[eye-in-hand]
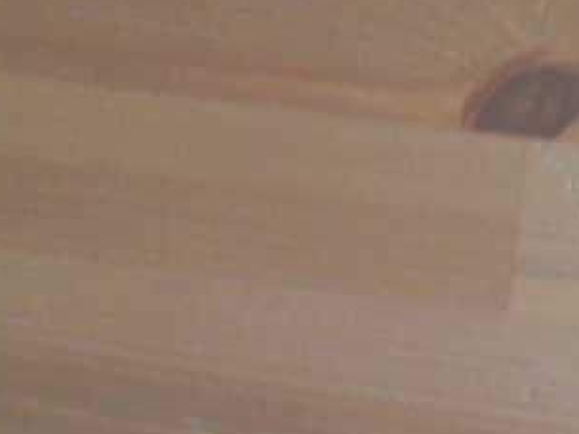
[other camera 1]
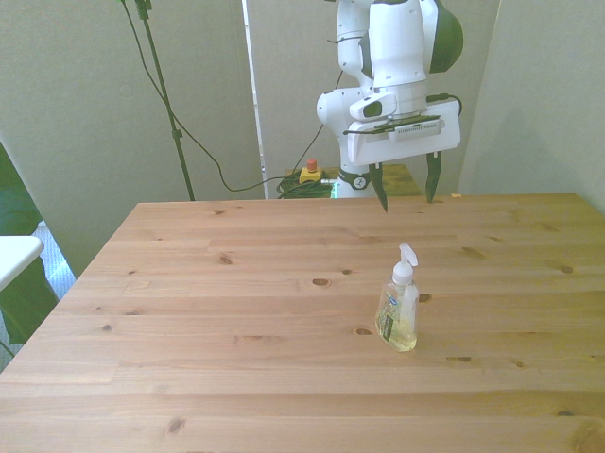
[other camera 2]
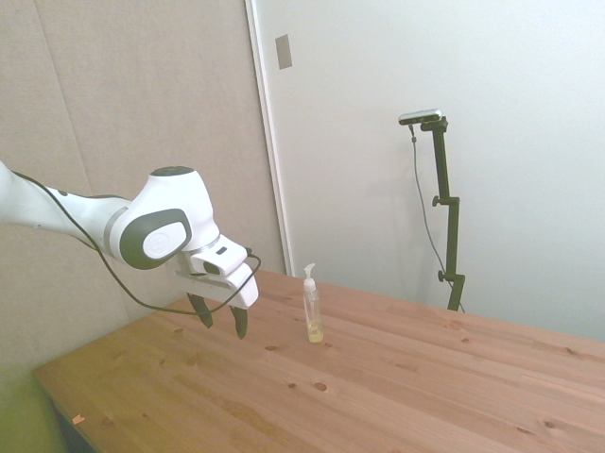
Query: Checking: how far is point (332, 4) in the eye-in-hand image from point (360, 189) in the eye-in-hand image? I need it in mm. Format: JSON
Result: {"estimate_mm": 50}
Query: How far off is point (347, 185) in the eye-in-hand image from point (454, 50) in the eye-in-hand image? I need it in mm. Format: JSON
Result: {"estimate_mm": 44}
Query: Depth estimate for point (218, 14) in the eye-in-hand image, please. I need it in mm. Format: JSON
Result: {"estimate_mm": 299}
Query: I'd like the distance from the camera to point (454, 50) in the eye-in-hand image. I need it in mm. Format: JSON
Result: {"estimate_mm": 287}
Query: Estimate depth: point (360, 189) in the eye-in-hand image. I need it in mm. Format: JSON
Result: {"estimate_mm": 283}
